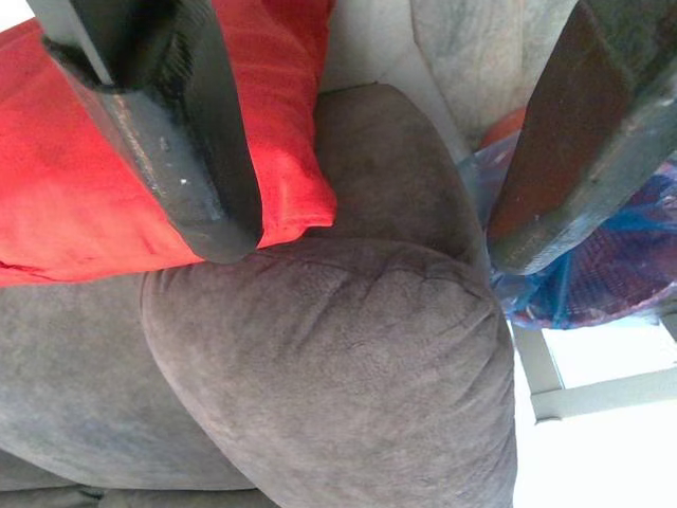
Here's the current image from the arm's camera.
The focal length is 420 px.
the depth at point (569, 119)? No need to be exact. Around 7cm.
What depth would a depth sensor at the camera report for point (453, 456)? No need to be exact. That's 25cm.
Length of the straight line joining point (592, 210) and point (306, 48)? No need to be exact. Estimated: 38cm.
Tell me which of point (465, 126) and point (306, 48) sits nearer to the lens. Going with point (306, 48).
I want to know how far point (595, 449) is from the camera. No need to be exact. I'd say 66cm.
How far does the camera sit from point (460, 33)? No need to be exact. That's 60cm.
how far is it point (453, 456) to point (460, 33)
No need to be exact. Around 58cm.
